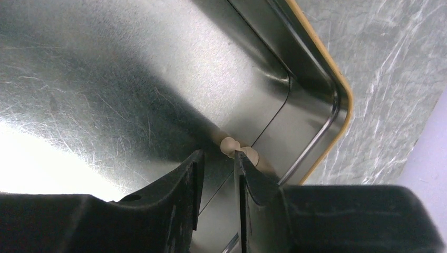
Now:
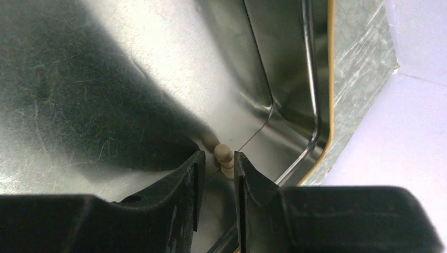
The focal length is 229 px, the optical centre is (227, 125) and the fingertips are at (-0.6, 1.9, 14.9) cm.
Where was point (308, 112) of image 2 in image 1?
[320, 77]
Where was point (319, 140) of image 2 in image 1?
[343, 103]
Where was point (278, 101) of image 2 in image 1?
[292, 72]
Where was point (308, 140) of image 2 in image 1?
[332, 105]
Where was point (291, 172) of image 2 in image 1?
[314, 145]
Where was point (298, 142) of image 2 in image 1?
[321, 111]
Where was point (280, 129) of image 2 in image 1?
[301, 101]
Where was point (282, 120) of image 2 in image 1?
[302, 90]
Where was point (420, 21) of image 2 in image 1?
out of view
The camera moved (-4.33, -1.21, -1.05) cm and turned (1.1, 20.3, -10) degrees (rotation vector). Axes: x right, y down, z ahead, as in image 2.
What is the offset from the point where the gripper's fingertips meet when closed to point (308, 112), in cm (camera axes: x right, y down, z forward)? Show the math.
In image 1: (320, 77)
Lens distortion: small
With the camera's turn undone = (320, 77) rotated by (-1.1, -20.3, 10) degrees = (240, 94)
Shift in x = 240 - 308 = -68 px
Pixels from centre = 240 - 227 = 13 px
Depth = (focal length · move right - pixels from centre · move ahead) / shift = (229 · (-4.33) - 13 · (-1.05)) / (-68) = (-991.57 - (-13.65)) / (-68) = -977.92 / (-68) = 14.4 cm
Right of the camera = (x - centre x) · depth / focal length = (308 - 227) · 14.4 / 229 = 5.1 cm
Down from the camera = (y - centre y) · depth / focal length = (112 - 125) · 14.4 / 229 = -0.8 cm
Offset = (right, down, depth) - fingertips = (5.1, -0.8, 14.4) - (-0.6, 1.9, 14.9) = (5.7, -2.7, -0.5) cm
Would closing now pinch that exact spot? no
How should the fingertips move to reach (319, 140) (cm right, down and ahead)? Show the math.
In image 1: (343, 103)
Lens distortion: small
With the camera's turn undone = (343, 103) rotated by (-1.1, -20.3, 10) degrees = (255, 121)
Shift in x = 255 - 319 = -64 px
Pixels from centre = 255 - 227 = 28 px
Depth = (focal length · move right - pixels from centre · move ahead) / shift = (229 · (-4.33) - 28 · (-1.05)) / (-64) = (-991.57 - (-29.4)) / (-64) = -962.17 / (-64) = 15.0 cm
Right of the camera = (x - centre x) · depth / focal length = (319 - 227) · 15.0 / 229 = 6.0 cm
Down from the camera = (y - centre y) · depth / focal length = (140 - 125) · 15.0 / 229 = 1.0 cm
Offset = (right, down, depth) - fingertips = (6.0, 1.0, 15.0) - (-0.6, 1.9, 14.9) = (6.6, -0.9, 0.1) cm
Would closing now pinch that exact spot? no
